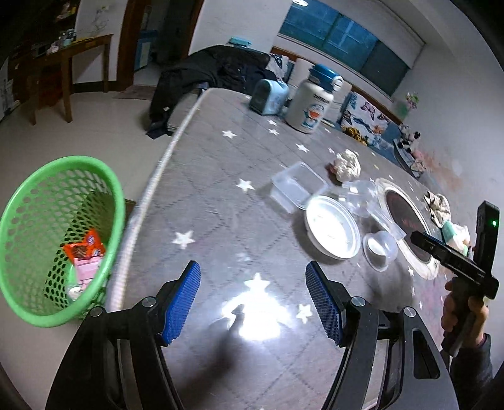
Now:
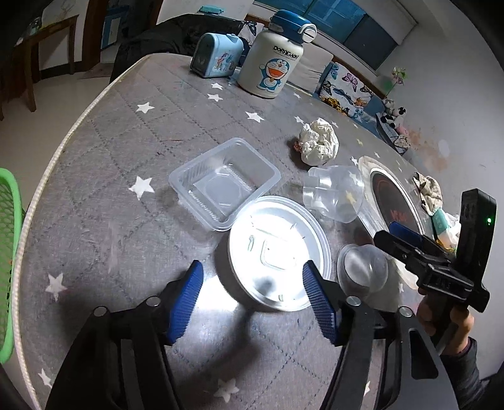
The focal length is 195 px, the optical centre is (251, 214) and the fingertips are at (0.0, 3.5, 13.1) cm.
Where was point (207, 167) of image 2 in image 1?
[283, 178]
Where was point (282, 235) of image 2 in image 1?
[329, 220]
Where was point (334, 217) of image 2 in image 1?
[359, 214]
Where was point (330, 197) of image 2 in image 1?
[356, 202]
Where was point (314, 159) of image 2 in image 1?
[345, 177]
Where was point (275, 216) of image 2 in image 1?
[325, 209]
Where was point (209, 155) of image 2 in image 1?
[285, 171]
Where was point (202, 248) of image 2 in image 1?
[286, 222]
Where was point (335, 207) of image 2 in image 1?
[359, 208]
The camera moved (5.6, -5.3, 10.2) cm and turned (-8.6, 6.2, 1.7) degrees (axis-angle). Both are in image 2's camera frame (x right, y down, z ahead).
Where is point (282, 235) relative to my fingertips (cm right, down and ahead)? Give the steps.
Match in image 1: (329, 220)
Lens distortion: small
Corrected for the turn = (329, 220) rotated by (8.6, -6.2, -1.7) degrees = (306, 189)
Disparity in y = 189 - 235 = -46 px
Pixels from centre = 189 - 214 = -25 px
Depth = (focal length · move down - pixels from centre · move ahead) / disparity = (195 · (-5.3) - (-25) · 10.2) / (-46) = (-1033.5 - (-255)) / (-46) = -778.5 / (-46) = 16.9 cm
Right of the camera = (x - centre x) · depth / focal length = (282 - 251) · 16.9 / 195 = 2.7 cm
Down from the camera = (y - centre y) · depth / focal length = (235 - 214) · 16.9 / 195 = 1.8 cm
Offset = (right, down, depth) - fingertips = (2.7, 1.8, 16.9) - (0.0, 3.5, 13.1) = (2.7, -1.7, 3.8) cm
Between the fingers? no
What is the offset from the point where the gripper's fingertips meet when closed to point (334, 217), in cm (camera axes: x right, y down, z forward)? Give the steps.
Match in image 1: (359, 214)
Lens distortion: large, but it has little effect on this depth
Corrected for the turn = (359, 214) rotated by (8.6, -6.2, -1.7) degrees = (334, 182)
Disparity in y = 182 - 217 = -35 px
Pixels from centre = 182 - 214 = -32 px
Depth = (focal length · move down - pixels from centre · move ahead) / disparity = (195 · (-5.3) - (-32) · 10.2) / (-35) = (-1033.5 - (-326.4)) / (-35) = -707.1 / (-35) = 20.2 cm
Right of the camera ≈ 9.2 cm
Down from the camera ≈ 0.3 cm
Offset = (right, down, depth) - fingertips = (9.2, 0.3, 20.2) - (0.0, 3.5, 13.1) = (9.2, -3.2, 7.1) cm
Between the fingers? no
